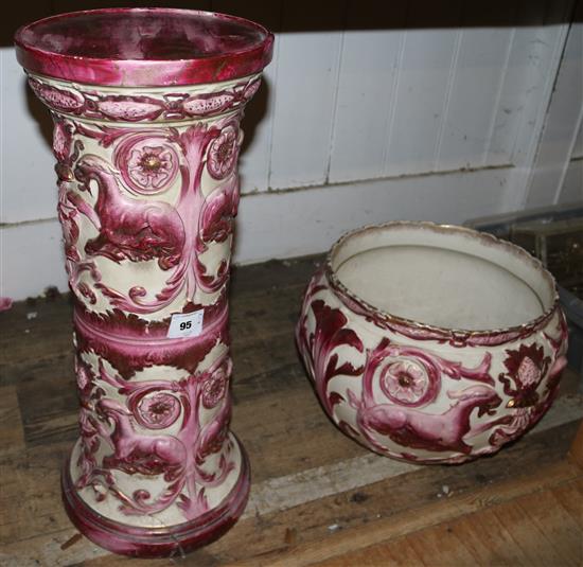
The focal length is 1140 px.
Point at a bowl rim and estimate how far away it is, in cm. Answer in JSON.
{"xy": [428, 326], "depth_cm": 138.8}
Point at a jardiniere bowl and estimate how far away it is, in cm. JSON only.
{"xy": [431, 341], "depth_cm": 139.4}
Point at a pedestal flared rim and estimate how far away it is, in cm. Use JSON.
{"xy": [144, 47], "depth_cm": 132.1}
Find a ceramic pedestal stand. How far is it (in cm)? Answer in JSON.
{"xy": [147, 263], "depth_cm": 123.8}
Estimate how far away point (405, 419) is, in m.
1.420
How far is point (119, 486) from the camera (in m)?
1.405
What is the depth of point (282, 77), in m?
1.822
